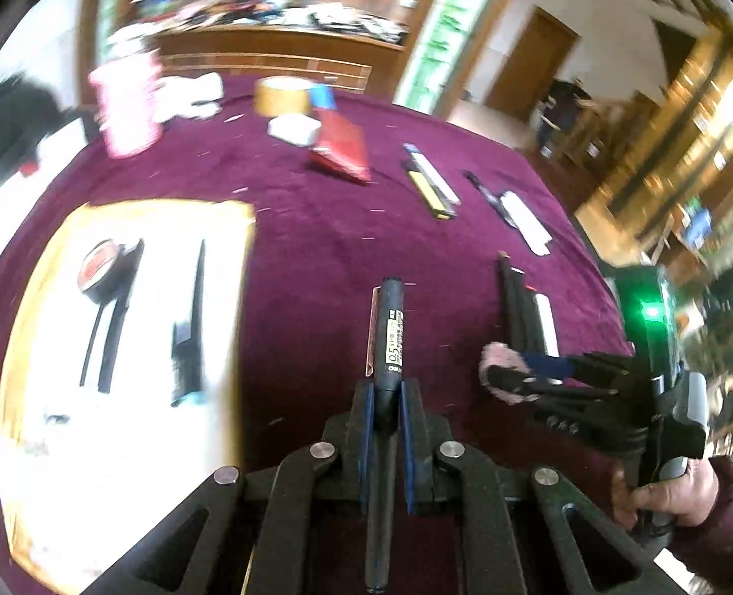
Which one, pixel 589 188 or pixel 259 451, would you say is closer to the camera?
pixel 259 451

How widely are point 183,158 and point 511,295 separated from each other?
17.18 inches

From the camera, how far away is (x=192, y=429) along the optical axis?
0.539ft

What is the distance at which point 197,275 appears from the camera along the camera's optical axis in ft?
0.722

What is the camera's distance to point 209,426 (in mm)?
169

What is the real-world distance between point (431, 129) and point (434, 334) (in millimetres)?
488

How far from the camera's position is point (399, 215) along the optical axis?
1.176 ft

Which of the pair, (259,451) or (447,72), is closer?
(259,451)

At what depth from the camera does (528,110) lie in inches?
148.87

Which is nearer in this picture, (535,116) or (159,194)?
(159,194)

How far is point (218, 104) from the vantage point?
16.61 inches

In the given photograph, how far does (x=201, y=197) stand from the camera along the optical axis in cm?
29.4

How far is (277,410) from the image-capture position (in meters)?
0.198

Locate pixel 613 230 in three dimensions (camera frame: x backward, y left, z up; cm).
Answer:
(-163.1, -170.6, 49.1)

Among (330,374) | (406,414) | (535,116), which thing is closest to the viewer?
(406,414)

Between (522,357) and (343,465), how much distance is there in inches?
8.92

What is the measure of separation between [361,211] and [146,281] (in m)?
0.236

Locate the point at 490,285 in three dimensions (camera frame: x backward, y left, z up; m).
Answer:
(-0.332, -0.140, 0.015)

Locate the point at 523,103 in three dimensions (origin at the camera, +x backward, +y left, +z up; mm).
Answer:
(-3707, -2385, 3064)

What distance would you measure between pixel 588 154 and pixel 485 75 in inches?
81.22

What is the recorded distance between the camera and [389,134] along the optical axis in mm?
495

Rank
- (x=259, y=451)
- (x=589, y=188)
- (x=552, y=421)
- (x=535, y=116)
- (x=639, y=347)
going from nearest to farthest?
(x=639, y=347)
(x=552, y=421)
(x=259, y=451)
(x=589, y=188)
(x=535, y=116)

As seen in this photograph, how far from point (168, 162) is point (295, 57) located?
870 mm
